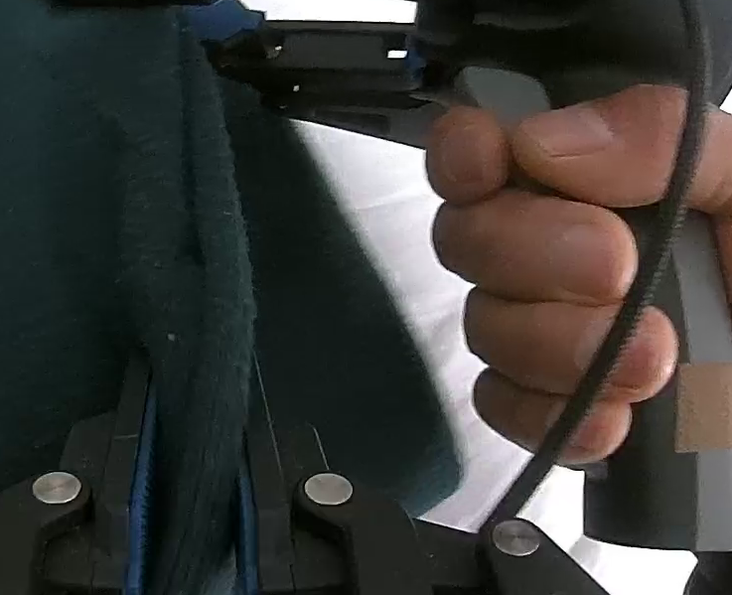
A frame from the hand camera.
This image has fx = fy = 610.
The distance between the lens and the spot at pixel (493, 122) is 11.9 centimeters.
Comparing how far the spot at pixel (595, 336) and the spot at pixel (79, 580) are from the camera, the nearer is the spot at pixel (79, 580).
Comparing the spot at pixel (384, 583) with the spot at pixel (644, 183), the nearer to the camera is the spot at pixel (384, 583).
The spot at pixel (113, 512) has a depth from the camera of 6.8 centimeters.
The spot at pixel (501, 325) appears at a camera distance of 12.1 centimeters.
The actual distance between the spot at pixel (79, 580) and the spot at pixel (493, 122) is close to 10.6 centimeters.
